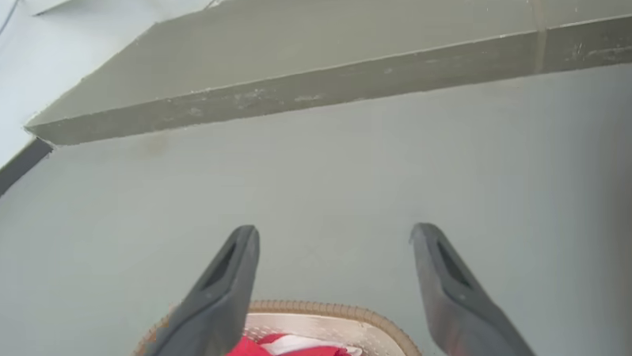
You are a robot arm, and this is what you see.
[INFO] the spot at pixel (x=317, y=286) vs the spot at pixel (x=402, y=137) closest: spot at pixel (x=317, y=286)
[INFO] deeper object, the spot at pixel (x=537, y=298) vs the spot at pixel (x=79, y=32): spot at pixel (x=79, y=32)
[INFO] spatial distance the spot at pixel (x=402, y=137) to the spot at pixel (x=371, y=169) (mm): 64
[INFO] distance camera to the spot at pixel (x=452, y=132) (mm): 513
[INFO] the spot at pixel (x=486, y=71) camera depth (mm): 520
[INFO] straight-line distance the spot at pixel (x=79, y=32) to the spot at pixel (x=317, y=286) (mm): 727
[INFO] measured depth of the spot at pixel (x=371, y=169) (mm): 530
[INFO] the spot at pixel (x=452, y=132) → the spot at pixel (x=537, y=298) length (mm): 232
